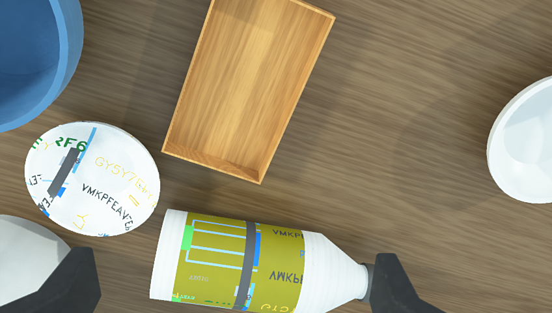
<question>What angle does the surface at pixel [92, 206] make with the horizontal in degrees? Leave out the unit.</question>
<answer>36</answer>
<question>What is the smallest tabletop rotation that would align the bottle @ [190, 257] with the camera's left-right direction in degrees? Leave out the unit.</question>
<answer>13</answer>
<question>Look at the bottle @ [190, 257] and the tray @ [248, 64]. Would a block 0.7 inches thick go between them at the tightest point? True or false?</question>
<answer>True.</answer>
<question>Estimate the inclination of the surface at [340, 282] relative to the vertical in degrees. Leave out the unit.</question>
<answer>47</answer>
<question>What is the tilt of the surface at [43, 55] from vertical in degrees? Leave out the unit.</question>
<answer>90</answer>
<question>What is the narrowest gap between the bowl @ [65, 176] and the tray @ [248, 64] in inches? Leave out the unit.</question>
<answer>0.3</answer>
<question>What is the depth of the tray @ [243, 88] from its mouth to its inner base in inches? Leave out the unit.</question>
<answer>0.7</answer>
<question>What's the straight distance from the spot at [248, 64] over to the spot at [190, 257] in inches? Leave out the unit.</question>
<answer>5.3</answer>
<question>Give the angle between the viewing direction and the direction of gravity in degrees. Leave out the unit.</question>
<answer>26</answer>
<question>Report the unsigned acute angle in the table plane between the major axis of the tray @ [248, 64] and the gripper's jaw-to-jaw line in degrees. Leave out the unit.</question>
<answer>69</answer>
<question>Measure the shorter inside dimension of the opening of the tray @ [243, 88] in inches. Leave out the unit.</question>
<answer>2.8</answer>
